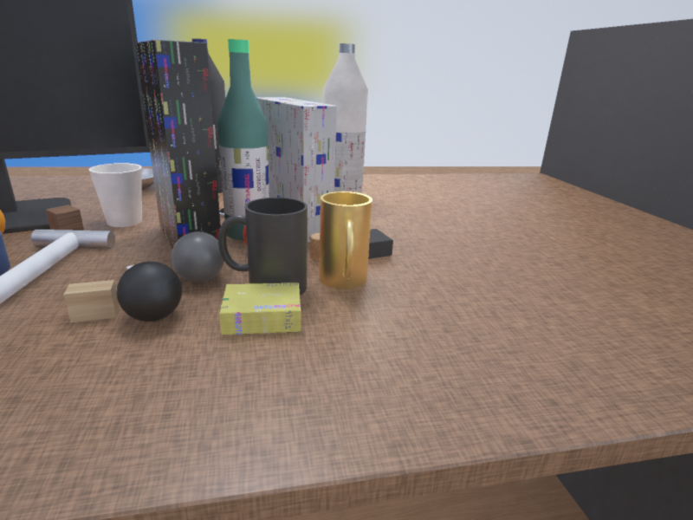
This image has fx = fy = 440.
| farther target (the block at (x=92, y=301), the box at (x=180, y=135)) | The box. |
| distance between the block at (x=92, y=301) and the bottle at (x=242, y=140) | 31.6 cm. |
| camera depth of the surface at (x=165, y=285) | 47.1 cm. |
